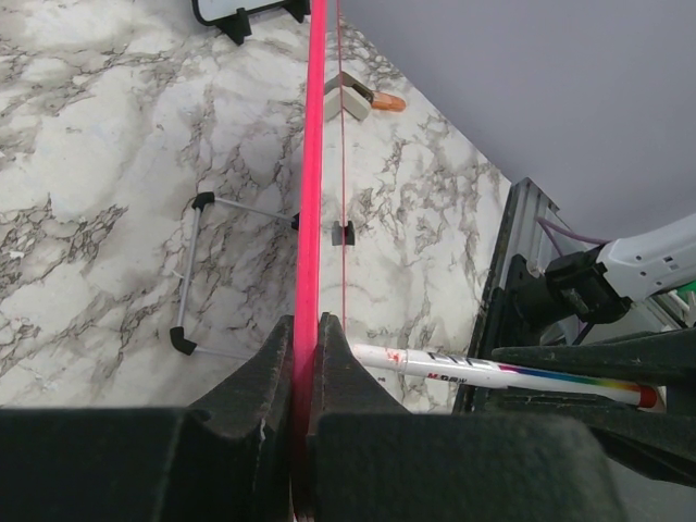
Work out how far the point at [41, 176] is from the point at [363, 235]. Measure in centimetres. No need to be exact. 32 cm
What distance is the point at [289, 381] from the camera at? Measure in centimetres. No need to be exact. 9 cm
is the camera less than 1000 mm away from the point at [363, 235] yes
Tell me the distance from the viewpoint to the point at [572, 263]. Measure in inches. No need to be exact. 23 in
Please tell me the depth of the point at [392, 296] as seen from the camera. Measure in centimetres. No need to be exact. 53 cm
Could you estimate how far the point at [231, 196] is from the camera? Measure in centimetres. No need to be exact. 46 cm
